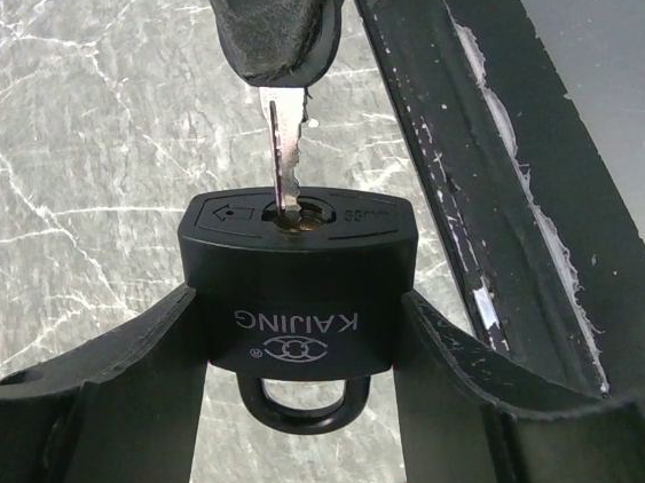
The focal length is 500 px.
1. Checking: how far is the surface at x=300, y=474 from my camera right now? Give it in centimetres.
39.7 cm
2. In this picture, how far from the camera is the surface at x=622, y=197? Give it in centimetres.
33.5 cm
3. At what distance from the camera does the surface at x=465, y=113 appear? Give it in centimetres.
39.3 cm
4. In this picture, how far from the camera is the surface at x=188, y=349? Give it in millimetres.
114 mm
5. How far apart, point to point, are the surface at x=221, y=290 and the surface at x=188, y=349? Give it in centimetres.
1.6 cm
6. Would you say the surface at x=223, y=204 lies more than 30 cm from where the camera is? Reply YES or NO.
NO
